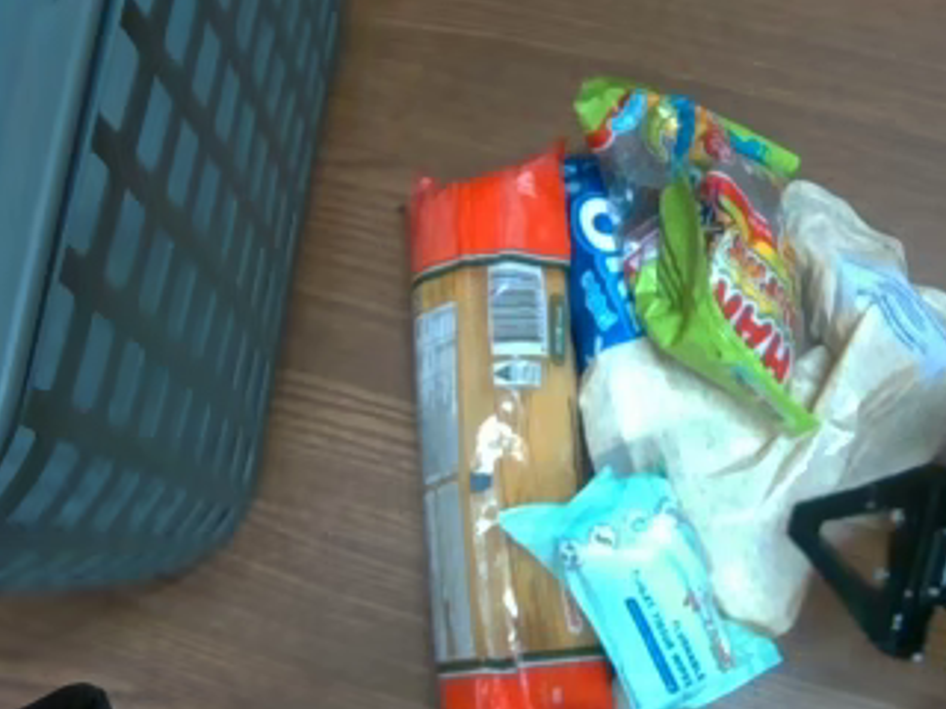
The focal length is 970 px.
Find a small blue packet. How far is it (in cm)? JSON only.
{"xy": [616, 539], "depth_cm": 39.1}
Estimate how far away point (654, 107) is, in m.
0.424
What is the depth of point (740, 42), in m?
0.529
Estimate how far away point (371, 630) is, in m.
0.446
